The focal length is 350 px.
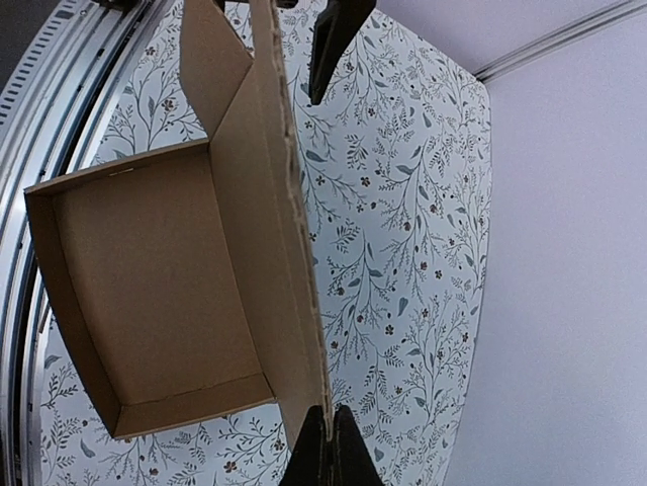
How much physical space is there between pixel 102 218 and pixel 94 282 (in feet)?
0.213

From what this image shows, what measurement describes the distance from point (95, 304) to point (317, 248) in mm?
296

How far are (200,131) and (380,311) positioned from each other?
14.50 inches

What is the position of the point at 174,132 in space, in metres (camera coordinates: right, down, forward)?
(-0.194, -0.140, 0.400)

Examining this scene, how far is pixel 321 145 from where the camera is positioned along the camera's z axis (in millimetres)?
500

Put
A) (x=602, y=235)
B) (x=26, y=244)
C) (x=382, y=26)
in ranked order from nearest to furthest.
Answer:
(x=26, y=244) → (x=602, y=235) → (x=382, y=26)

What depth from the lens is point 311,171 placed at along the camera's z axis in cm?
48.8

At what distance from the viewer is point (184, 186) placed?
32.3 centimetres

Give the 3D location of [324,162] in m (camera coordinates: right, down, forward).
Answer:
(-0.002, -0.115, 0.500)

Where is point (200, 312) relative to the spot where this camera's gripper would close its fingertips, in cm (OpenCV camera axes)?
(-13.1, 2.1, 24.5)

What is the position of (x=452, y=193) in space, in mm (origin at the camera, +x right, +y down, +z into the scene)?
(244, -90, 628)

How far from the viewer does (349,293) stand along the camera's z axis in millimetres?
497

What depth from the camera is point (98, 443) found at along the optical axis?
0.310 m

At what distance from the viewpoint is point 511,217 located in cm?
63.0

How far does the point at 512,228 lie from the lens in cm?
62.1

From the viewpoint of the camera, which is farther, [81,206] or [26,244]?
[26,244]

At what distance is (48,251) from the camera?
0.242 meters

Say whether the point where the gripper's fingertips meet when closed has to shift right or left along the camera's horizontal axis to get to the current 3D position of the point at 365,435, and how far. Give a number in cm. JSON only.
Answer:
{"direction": "right", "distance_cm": 6.2}

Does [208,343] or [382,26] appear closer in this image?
[208,343]

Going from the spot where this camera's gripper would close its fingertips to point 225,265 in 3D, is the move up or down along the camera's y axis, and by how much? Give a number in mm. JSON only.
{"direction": "up", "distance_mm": 27}

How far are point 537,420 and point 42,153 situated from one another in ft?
2.711

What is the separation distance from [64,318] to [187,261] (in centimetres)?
13.8

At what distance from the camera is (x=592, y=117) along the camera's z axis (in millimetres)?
485

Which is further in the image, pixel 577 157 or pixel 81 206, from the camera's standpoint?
pixel 577 157

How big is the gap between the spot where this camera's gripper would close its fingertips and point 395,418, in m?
0.502

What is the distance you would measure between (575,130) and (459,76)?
297 mm

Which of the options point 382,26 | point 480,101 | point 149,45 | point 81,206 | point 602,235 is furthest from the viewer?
point 480,101
